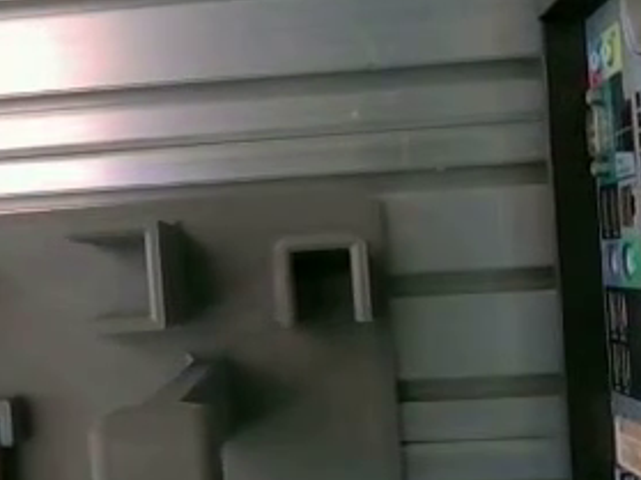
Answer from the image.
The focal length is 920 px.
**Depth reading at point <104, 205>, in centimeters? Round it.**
approx. 35 cm

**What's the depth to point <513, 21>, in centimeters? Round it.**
approx. 36 cm

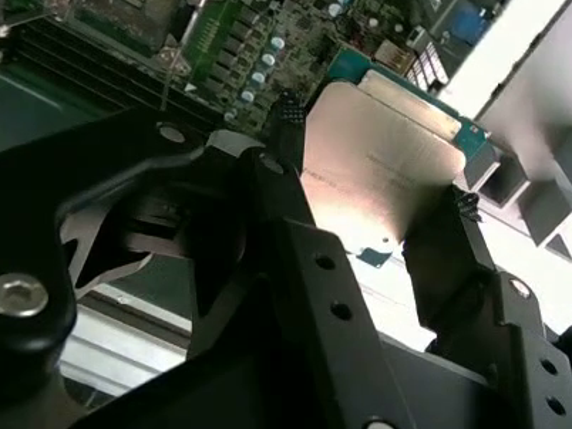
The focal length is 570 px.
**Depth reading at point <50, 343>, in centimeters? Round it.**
approx. 6 cm

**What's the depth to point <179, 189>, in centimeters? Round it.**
approx. 11 cm

